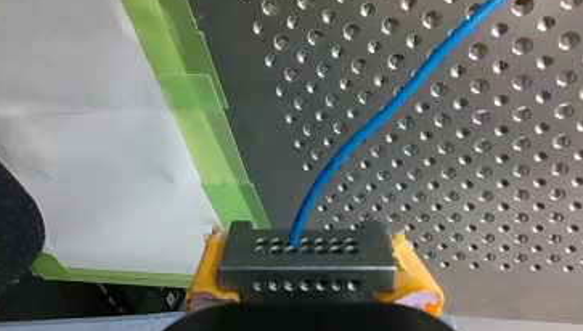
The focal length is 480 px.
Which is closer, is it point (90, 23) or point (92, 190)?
point (90, 23)

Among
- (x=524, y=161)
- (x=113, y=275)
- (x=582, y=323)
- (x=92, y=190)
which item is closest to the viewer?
(x=524, y=161)

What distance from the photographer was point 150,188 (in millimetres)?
400

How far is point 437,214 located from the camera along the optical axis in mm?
329

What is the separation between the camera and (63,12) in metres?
0.31

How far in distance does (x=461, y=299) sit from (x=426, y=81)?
0.20 meters

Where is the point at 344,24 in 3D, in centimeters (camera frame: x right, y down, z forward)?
(2.8, -7.3, 25.6)

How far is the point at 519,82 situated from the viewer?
0.25m

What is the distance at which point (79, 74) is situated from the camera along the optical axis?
0.34 meters

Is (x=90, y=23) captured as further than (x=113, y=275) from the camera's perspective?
No

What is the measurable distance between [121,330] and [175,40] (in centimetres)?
33.6

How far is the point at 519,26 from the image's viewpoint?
0.23 meters

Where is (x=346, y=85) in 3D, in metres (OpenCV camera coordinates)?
(0.032, -0.046, 0.283)

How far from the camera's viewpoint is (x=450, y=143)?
11.42 inches

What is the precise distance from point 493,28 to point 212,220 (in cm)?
26.1

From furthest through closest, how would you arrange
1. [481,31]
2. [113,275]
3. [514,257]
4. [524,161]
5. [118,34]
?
1. [113,275]
2. [514,257]
3. [118,34]
4. [524,161]
5. [481,31]

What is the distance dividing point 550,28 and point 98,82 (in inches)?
10.92

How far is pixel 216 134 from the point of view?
33.6 cm

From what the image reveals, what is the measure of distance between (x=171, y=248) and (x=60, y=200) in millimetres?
116

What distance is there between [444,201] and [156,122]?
0.21 metres

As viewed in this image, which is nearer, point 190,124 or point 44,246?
point 190,124

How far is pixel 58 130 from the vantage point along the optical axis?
1.290 feet

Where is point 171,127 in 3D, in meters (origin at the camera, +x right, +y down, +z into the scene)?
(-0.085, -0.027, 0.344)
